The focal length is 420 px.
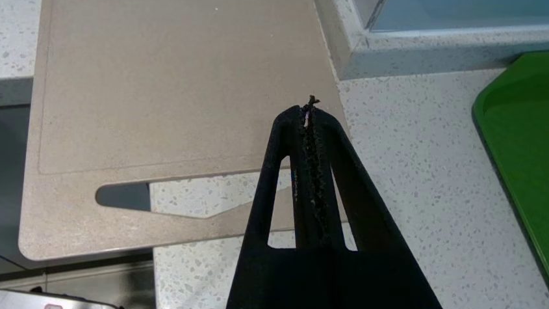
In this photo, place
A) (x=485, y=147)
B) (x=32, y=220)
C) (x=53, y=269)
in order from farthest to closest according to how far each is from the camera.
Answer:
(x=53, y=269)
(x=485, y=147)
(x=32, y=220)

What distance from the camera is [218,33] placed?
366 mm

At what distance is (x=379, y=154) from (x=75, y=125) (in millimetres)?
241

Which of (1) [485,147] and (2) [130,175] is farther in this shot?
(1) [485,147]

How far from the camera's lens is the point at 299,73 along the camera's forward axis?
365mm

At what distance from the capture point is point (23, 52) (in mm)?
329

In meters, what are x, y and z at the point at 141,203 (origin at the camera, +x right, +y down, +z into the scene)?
(-0.095, 0.035, 0.296)

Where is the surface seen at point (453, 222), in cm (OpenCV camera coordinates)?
(14.1, 5.3, 33.3)

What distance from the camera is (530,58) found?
39.8cm

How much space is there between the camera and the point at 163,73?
0.339 meters

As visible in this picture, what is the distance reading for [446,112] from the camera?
1.257 ft

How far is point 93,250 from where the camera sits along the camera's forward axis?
275 mm

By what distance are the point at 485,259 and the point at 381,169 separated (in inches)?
4.03

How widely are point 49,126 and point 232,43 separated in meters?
0.162

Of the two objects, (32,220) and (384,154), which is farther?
(384,154)

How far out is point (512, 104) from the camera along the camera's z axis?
0.398m

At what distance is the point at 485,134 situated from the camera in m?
0.368

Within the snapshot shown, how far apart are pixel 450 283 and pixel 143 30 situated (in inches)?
12.51

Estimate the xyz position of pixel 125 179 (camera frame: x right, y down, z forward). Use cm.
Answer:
(-10.8, 1.8, 29.9)

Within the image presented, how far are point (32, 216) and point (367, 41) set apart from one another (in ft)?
0.929

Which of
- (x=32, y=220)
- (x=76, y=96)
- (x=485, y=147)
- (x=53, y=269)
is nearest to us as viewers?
(x=32, y=220)

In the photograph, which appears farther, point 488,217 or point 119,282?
point 119,282

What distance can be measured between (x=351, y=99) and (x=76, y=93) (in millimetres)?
229
